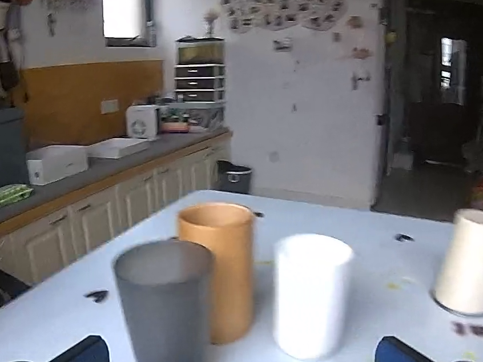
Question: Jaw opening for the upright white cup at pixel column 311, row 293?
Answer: Approximately 6.3 cm.

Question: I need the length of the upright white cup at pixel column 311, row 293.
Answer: Best guess, 11.1 cm.

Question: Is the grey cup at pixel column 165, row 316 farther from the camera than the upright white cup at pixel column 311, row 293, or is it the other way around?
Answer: That's the upright white cup.

